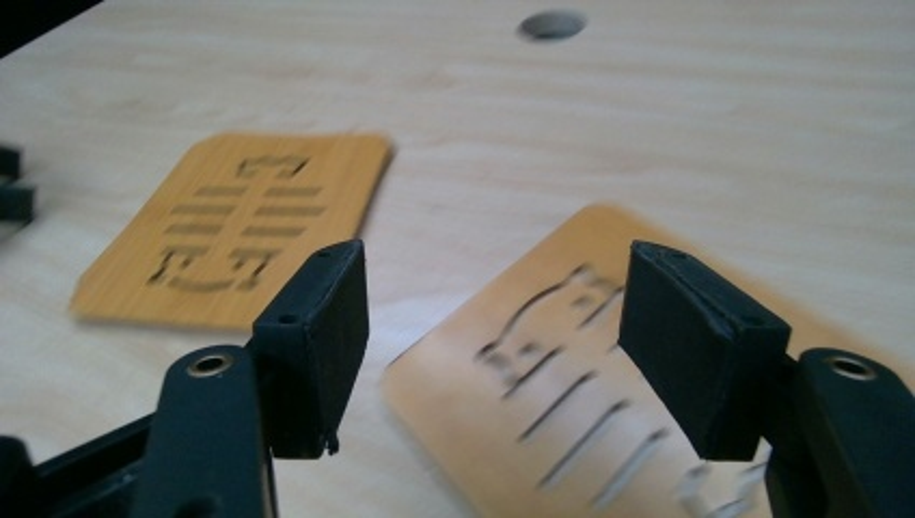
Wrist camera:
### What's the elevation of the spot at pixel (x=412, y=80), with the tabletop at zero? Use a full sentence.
Relative to the tabletop, the height of the spot at pixel (x=412, y=80) is 0.000 m.

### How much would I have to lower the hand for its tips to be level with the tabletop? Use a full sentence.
The fingertips are 0.081 m off the tabletop.

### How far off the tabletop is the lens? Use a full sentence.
The camera is 0.172 m above the tabletop.

